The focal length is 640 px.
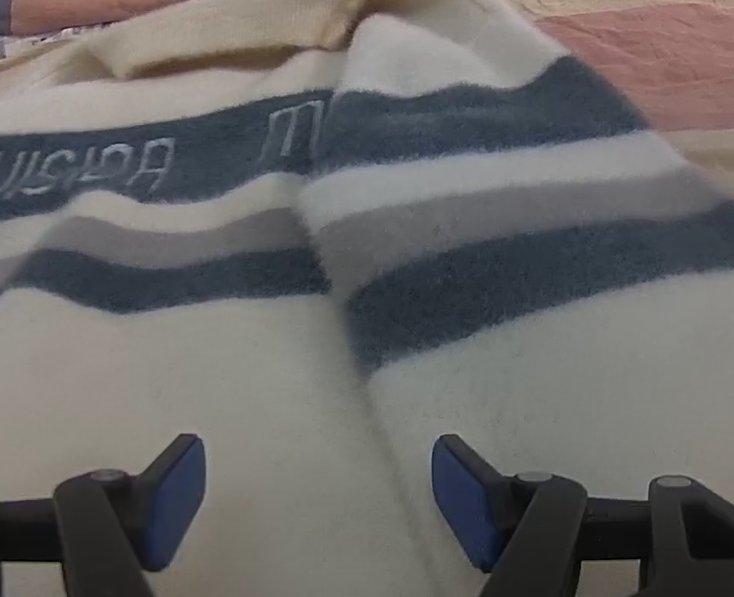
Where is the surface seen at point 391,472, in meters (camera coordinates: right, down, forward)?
(0.009, 0.057, 0.207)

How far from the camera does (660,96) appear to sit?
0.35 metres

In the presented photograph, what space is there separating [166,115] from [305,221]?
0.20 meters

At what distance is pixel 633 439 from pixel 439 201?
0.394ft

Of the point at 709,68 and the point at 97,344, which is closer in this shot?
the point at 97,344

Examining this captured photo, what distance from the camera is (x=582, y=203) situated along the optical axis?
230 millimetres

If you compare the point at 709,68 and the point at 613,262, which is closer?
the point at 613,262

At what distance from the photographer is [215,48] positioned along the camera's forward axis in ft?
1.44

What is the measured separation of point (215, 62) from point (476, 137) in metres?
0.25

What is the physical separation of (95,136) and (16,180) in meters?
0.06

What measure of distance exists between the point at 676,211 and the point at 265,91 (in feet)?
0.91

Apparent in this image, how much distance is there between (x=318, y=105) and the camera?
0.36 meters

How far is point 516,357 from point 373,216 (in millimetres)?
85

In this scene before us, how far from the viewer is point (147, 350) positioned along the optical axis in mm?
252

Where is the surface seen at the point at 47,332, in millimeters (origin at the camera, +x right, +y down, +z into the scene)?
(-137, 15, 252)

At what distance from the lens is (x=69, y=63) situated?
481 mm

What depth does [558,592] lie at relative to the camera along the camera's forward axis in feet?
0.21

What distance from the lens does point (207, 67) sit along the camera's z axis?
448mm

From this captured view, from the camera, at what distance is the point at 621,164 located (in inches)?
9.81

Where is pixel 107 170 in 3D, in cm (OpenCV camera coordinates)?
(-16.2, -8.1, 37.4)

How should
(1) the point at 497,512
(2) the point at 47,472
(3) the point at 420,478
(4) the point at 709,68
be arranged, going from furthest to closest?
(4) the point at 709,68 > (2) the point at 47,472 > (3) the point at 420,478 > (1) the point at 497,512

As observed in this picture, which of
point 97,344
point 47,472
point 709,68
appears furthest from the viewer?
point 709,68
